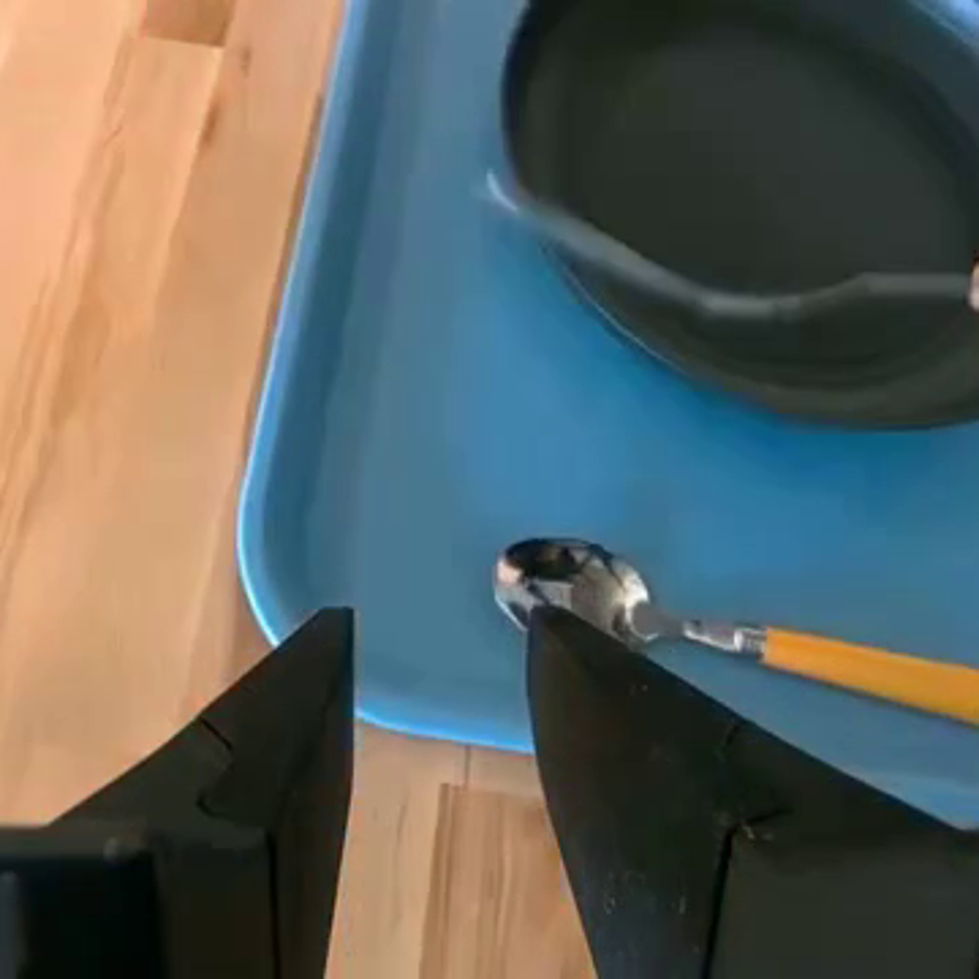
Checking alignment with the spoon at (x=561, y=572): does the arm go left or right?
right
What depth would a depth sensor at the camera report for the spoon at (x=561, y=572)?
approx. 29.7cm
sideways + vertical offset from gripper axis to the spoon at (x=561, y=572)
5.4cm right; 7.0cm down
